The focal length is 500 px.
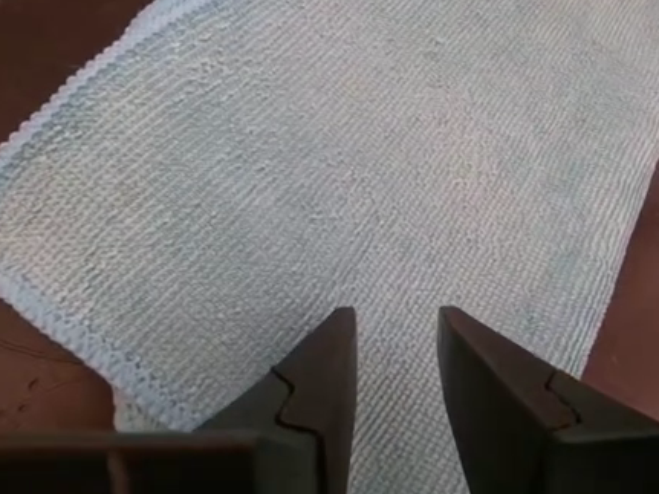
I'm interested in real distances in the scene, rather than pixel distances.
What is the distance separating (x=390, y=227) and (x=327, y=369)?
64mm

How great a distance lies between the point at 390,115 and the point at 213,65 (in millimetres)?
50

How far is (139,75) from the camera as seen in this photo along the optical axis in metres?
0.122

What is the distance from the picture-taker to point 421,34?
0.503 ft

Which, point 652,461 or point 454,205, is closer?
point 652,461

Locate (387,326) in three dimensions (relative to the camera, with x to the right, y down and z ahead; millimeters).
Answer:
(15, 20, 124)

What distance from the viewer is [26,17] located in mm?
123

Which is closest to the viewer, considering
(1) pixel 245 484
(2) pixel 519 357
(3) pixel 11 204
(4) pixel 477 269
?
(1) pixel 245 484

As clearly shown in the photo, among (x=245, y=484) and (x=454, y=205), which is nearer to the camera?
(x=245, y=484)

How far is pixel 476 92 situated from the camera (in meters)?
0.152

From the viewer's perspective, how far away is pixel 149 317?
0.359ft

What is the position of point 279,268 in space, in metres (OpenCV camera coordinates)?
(-0.012, 0.005, 0.120)

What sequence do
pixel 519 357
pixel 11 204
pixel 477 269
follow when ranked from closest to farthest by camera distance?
pixel 519 357 < pixel 11 204 < pixel 477 269

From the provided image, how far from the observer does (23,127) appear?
0.114m

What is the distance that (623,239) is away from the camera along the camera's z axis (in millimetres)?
159

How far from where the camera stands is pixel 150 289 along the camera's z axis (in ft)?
0.364

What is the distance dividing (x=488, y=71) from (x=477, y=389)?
11.4 centimetres

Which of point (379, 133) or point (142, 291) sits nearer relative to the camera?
point (142, 291)

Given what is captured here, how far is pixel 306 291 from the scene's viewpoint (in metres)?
0.121

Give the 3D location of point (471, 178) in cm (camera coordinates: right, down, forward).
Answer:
(4.2, -2.0, 14.3)

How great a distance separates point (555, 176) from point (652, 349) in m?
0.065

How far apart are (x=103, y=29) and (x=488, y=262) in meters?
0.119

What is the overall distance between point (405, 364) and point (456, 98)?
0.082 m
